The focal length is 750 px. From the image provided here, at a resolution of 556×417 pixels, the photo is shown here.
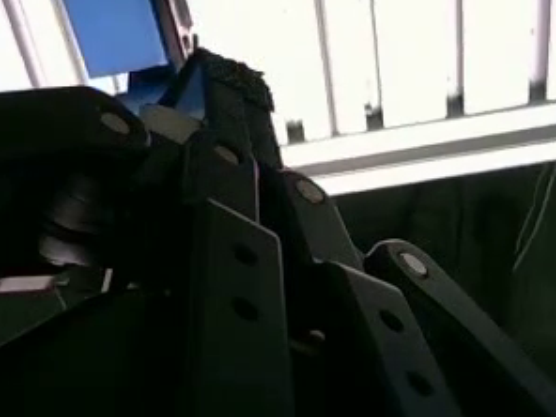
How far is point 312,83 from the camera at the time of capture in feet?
1.213

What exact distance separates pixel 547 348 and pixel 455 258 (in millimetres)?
351

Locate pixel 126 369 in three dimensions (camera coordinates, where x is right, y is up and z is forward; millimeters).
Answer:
(-16, -17, 78)

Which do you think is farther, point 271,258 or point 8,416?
point 271,258

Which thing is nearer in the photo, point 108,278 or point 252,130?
point 108,278

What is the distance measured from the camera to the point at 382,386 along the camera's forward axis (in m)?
0.085

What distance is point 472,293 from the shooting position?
1.602 m

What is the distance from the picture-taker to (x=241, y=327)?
0.082 meters

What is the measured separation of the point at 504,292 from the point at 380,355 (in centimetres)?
159.0

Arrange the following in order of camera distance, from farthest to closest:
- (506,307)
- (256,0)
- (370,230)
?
(506,307) → (370,230) → (256,0)

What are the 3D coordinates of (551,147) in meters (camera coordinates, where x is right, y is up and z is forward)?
(0.138, 0.032, 0.402)

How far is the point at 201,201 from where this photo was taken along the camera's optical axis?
10.1 cm

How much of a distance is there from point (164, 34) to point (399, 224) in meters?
1.333

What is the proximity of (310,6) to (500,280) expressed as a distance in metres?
1.338

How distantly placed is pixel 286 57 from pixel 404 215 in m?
1.139

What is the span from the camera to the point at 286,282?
113 mm

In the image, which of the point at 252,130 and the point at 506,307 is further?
the point at 506,307

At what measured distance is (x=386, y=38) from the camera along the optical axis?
35.9 cm

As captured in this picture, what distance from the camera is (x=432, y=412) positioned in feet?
0.277

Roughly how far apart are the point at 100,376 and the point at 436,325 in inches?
2.20

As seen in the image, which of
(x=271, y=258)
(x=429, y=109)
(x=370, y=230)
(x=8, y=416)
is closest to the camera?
(x=8, y=416)

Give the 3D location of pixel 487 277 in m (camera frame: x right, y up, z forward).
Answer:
(0.413, -0.134, 1.581)

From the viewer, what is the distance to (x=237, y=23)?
1.138ft
